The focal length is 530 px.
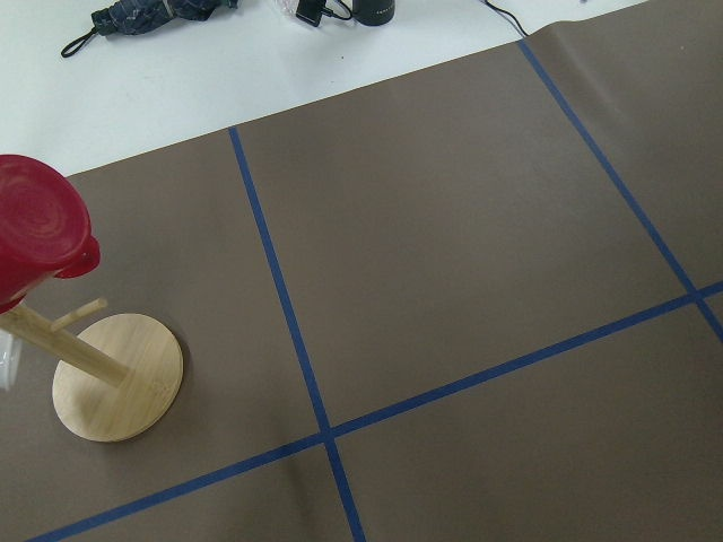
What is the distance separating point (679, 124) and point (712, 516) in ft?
1.438

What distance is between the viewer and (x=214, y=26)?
2.840ft

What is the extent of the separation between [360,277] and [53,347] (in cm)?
29.2

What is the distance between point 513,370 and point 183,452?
0.326 metres

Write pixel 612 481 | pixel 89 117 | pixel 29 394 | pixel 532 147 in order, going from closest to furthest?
pixel 612 481 < pixel 29 394 < pixel 532 147 < pixel 89 117

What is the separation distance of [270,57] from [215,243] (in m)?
0.389

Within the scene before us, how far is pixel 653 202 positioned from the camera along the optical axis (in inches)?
23.19

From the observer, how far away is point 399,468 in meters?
0.483

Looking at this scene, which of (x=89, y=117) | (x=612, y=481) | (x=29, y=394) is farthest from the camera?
(x=89, y=117)

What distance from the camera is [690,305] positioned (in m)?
0.536

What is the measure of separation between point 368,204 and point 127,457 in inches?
14.17

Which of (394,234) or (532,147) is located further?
(532,147)

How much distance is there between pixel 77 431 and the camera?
0.500 meters

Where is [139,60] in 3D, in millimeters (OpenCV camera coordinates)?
(-357, -343, 841)

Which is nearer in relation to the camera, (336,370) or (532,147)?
(336,370)

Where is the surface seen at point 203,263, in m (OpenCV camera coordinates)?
(-0.175, -0.012, 0.583)

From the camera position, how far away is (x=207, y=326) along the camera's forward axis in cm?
55.1

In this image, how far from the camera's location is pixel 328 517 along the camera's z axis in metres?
0.468

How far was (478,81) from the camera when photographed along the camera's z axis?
67.8 cm

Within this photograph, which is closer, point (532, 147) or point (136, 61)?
point (532, 147)

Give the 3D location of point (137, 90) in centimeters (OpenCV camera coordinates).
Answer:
(-34.7, -28.4, 81.2)

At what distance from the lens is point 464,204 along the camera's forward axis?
0.600m

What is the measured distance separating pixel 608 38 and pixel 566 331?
426 mm
